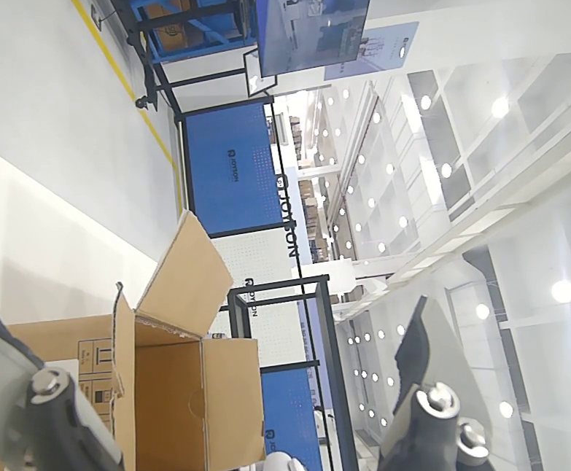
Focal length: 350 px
Need depth of point [321, 12] from the camera. Reply in plain English.
Answer: The scene depth at point [321, 12] is 9.1 ft.
Need depth of point [333, 117] from the camera. Reply in plain English.
Answer: The scene depth at point [333, 117] is 20.3 ft.
Need depth of point [491, 152] from the camera. Reply in plain English.
Answer: The scene depth at point [491, 152] is 16.6 ft.
Need depth of point [470, 245] from the camera. Reply in plain English.
Answer: The scene depth at point [470, 245] is 18.9 ft.
Need depth of point [517, 332] from the camera. Reply in plain English.
Answer: The scene depth at point [517, 332] is 16.2 ft.
Need depth of point [60, 180] from the camera. Reply in plain English.
Answer: The scene depth at point [60, 180] is 5.0 ft.
Point [333, 117] to point [60, 180], how far? Reply in plain English.
Answer: Taking depth into account, point [333, 117] and point [60, 180] are 17.3 ft apart.
how far away is point [563, 197] from the camera in this shot
Reply in plain English.
Answer: In this image, the depth of point [563, 197] is roughly 15.7 ft.
